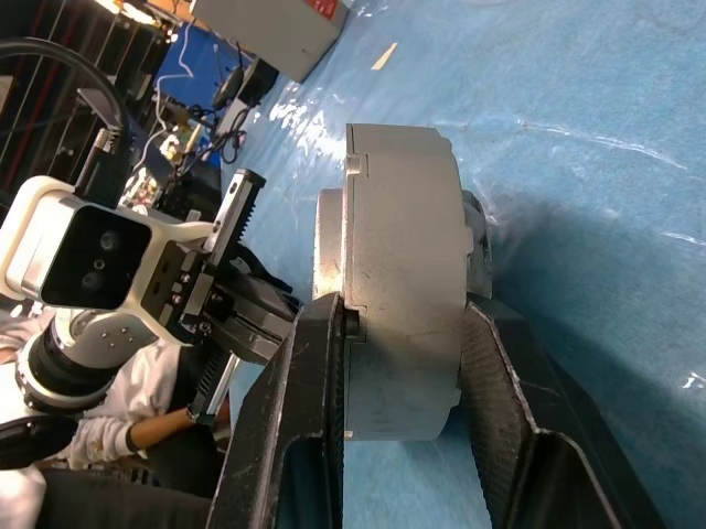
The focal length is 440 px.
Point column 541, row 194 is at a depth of 15 centimeters.
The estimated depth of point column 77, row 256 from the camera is 17 centimeters.
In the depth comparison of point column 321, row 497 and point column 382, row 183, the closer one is point column 321, row 497.
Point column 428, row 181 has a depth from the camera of 9 centimeters.
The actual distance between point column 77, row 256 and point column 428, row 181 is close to 14 centimeters.
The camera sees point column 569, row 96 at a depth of 15 centimeters.
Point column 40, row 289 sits 16 centimeters from the camera.
